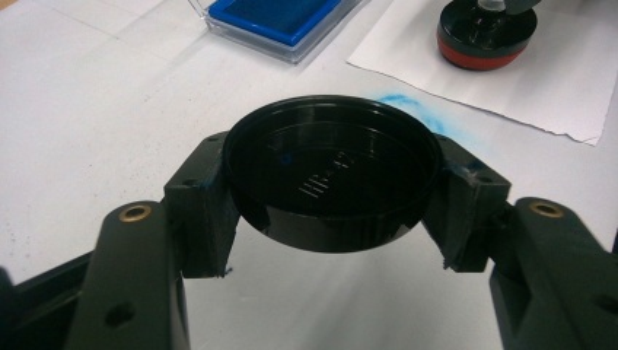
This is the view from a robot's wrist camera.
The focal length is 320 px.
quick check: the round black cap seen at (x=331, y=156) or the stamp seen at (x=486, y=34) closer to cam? round black cap
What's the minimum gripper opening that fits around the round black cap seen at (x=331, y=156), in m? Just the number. 0.055
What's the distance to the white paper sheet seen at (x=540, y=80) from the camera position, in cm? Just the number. 18.4
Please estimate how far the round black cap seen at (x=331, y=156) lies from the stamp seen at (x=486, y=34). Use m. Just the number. 0.144
